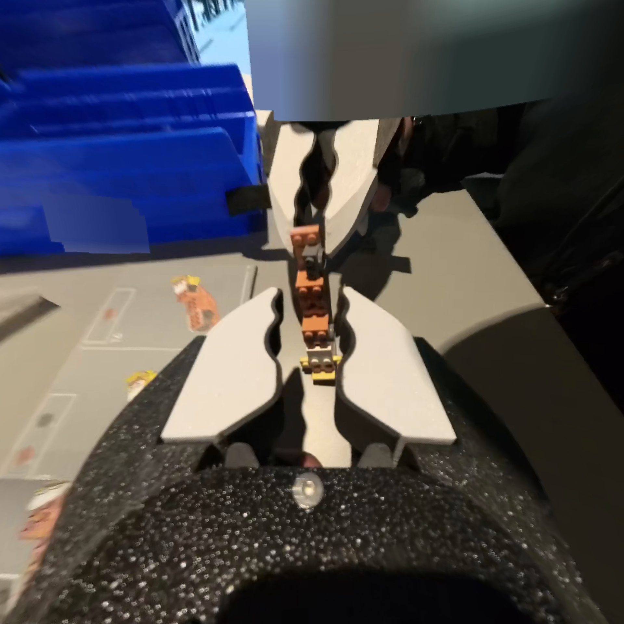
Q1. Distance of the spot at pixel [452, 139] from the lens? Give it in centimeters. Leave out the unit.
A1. 28.0

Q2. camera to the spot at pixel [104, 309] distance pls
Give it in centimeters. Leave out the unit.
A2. 22.1

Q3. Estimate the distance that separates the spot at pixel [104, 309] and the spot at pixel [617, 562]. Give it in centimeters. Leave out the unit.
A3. 36.0

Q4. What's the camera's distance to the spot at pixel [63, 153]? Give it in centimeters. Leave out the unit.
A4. 19.3

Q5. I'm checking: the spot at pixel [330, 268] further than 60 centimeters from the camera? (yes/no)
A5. No.

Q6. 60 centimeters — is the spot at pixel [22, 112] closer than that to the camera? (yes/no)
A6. Yes.

